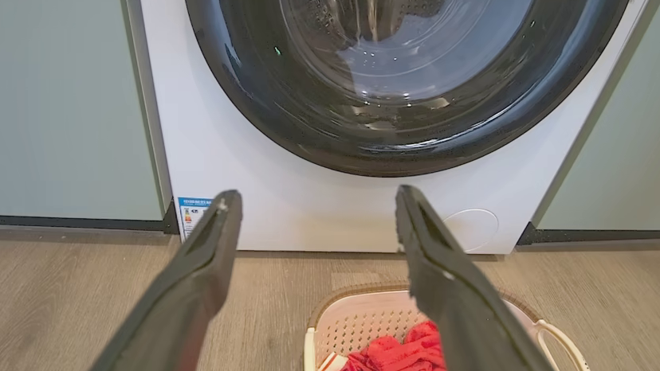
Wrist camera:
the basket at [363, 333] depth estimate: 0.546 metres.
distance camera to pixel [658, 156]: 0.633 metres.
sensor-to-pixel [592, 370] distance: 0.616 metres.
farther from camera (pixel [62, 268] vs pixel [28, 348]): Pixel [62, 268].
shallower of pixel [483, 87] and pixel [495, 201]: Pixel [483, 87].
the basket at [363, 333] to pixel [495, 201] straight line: 0.301 metres.
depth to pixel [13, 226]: 0.715 metres.
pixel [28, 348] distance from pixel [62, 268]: 0.142 metres.
